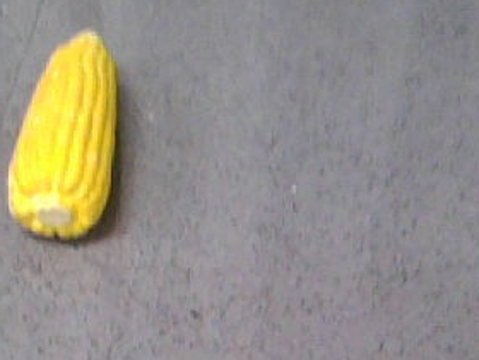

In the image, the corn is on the left.
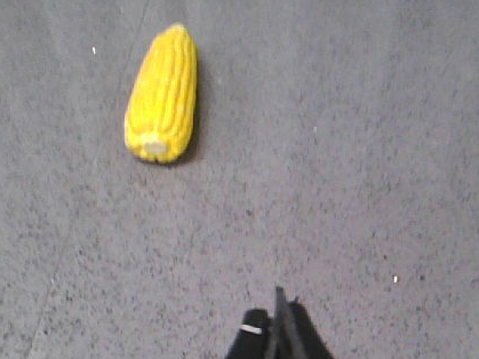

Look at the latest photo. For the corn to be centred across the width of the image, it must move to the right.
